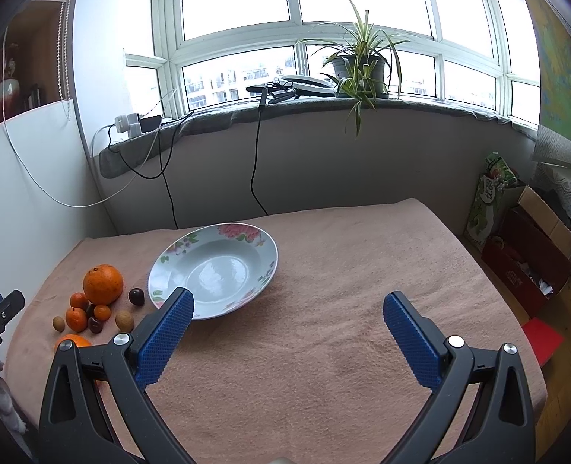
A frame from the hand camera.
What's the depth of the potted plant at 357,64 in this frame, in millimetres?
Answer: 322 mm.
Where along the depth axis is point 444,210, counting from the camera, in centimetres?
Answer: 59.9 cm.
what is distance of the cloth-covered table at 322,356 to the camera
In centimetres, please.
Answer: 19.2 cm.
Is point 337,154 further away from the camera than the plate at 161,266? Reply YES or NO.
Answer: YES.
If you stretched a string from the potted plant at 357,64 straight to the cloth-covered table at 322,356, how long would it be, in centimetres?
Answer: 45.1 cm.
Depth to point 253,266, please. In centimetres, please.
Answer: 30.0 cm.
